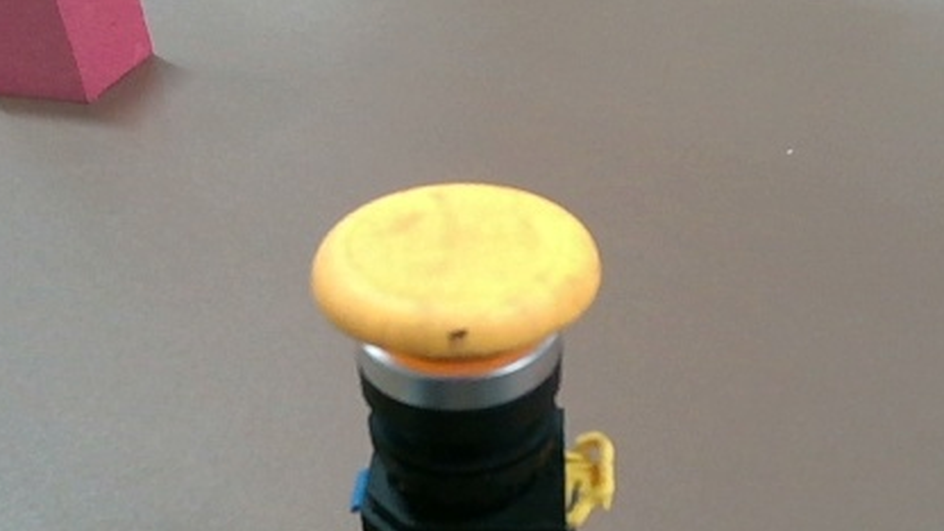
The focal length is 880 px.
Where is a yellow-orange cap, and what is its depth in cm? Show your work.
Pixel: (443, 273)
Edges: (312, 273), (600, 273)
Apparent size = 600 - 312 = 288 px
True size: about 3.7 cm
Depth = focal length * true size / apparent size = 880 * 3.7 / 288 = 11.3 cm
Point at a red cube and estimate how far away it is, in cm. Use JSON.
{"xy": [46, 12], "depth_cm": 37.9}
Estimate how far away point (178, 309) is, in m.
0.289
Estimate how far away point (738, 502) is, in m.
0.228
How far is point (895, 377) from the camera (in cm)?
26.4
